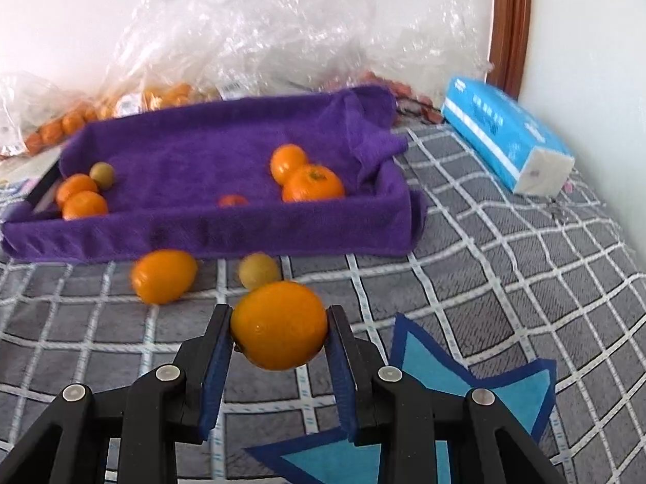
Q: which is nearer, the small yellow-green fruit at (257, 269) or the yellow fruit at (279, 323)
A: the yellow fruit
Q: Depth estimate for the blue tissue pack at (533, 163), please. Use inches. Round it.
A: 8 inches
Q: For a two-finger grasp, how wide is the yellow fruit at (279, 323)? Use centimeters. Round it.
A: 3 centimeters
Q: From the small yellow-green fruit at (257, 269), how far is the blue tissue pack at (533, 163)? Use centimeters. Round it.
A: 25 centimeters
